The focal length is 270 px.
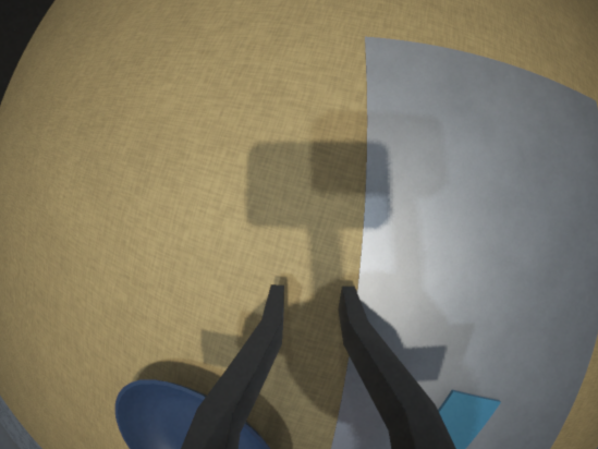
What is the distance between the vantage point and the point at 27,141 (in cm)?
18.6

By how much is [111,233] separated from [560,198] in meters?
0.311

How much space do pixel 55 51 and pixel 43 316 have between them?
0.317m

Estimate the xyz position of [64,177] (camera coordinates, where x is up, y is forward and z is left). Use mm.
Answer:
(40, 171, 204)

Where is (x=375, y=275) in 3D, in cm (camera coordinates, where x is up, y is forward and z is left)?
(-2.6, 13.6, -4.0)

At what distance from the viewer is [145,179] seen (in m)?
0.157

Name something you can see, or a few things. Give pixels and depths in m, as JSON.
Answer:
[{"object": "tile", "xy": [466, 415], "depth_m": 0.121}, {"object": "bowl", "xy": [167, 425], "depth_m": 0.148}]

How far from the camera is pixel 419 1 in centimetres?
13.6

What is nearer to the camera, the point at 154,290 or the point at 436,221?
the point at 436,221

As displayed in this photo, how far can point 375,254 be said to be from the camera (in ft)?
0.447

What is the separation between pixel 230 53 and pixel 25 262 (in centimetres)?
29.1

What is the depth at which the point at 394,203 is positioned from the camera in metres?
0.136

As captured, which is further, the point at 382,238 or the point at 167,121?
the point at 167,121

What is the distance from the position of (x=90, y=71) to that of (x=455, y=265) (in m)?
0.331

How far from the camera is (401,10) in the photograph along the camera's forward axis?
13.8 cm

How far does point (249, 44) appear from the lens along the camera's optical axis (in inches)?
5.95

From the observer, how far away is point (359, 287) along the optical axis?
137mm
